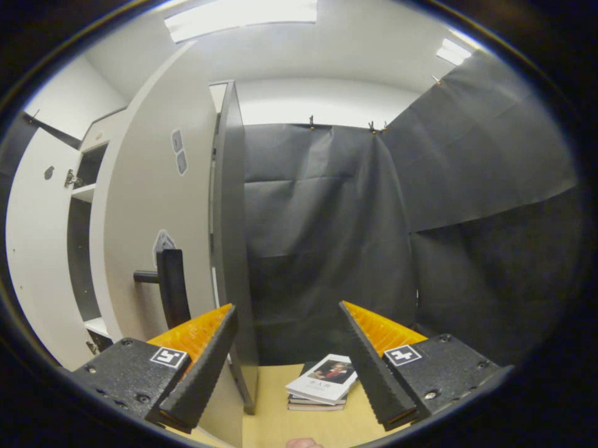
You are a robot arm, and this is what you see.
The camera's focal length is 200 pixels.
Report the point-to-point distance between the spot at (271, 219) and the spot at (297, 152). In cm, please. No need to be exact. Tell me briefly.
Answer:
Close to 41 centimeters.
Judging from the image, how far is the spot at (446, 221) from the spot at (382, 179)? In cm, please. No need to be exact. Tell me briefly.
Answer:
Approximately 40 centimeters.
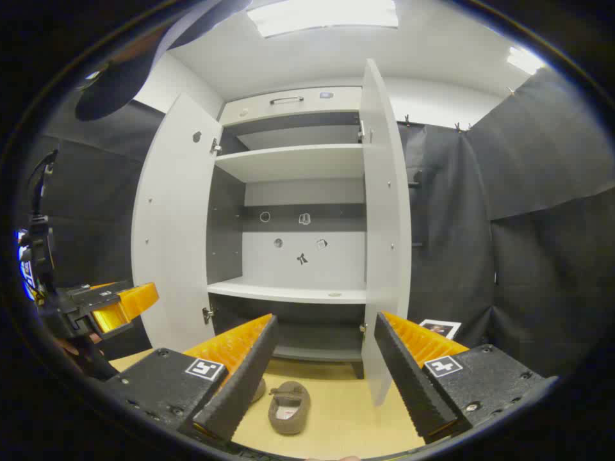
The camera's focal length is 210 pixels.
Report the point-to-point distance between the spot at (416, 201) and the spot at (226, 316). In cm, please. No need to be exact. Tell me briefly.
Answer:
Close to 105 centimeters.
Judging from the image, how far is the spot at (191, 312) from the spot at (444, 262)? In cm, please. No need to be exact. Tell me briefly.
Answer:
Approximately 113 centimeters.
